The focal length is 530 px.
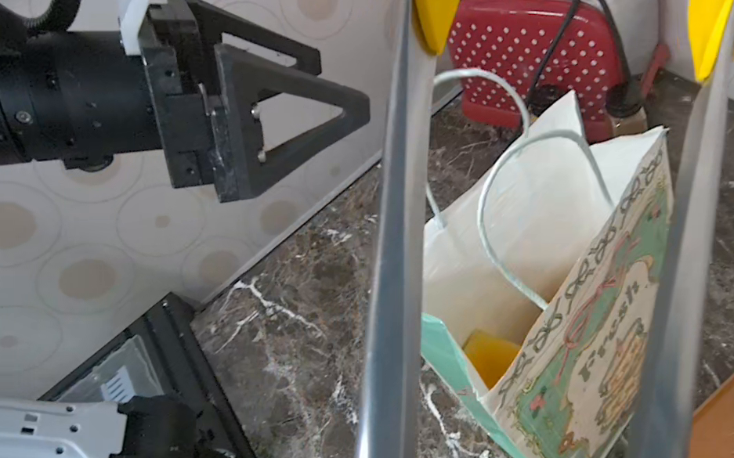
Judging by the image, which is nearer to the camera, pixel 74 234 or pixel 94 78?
pixel 94 78

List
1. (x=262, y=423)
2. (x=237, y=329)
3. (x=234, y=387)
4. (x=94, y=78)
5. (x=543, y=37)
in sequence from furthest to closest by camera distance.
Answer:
1. (x=237, y=329)
2. (x=234, y=387)
3. (x=262, y=423)
4. (x=543, y=37)
5. (x=94, y=78)

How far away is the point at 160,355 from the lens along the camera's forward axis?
2.655 ft

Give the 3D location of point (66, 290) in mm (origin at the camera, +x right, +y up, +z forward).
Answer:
(-368, -77, 812)

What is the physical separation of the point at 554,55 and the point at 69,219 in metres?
0.622

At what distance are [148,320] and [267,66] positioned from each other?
0.663 meters

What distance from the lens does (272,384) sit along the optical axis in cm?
69.8

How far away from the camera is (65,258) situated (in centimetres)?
79.2

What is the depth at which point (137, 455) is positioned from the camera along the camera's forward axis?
1.776 ft

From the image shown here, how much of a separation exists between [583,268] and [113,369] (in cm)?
72.1

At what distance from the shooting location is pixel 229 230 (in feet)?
2.859

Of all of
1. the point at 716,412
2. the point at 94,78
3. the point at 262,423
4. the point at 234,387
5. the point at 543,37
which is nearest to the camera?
the point at 94,78

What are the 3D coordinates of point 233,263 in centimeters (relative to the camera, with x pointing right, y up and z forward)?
(-19.1, -5.2, 90.0)

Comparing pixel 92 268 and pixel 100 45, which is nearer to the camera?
pixel 100 45

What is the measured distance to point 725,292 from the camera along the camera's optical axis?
0.482 meters

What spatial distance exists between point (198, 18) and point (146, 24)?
6.1 cm

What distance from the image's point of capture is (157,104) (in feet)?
0.941

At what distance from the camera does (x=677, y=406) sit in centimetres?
7.8

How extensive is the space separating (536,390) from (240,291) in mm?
575

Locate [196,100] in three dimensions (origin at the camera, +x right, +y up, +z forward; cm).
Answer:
(-7.6, 5.7, 28.9)

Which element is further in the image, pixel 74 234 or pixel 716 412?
pixel 74 234

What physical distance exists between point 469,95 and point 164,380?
54.4 centimetres

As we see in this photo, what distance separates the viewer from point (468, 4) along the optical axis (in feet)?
2.130
